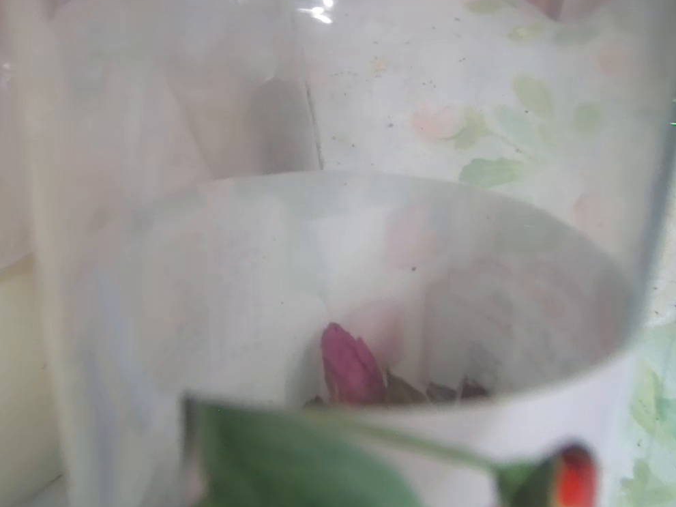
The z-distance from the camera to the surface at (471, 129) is 30 cm.
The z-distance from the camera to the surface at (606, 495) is 23 cm.
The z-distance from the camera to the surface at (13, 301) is 18 cm.
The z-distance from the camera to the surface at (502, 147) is 29 cm.
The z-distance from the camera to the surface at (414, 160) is 30 cm.
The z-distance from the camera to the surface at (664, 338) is 27 cm.
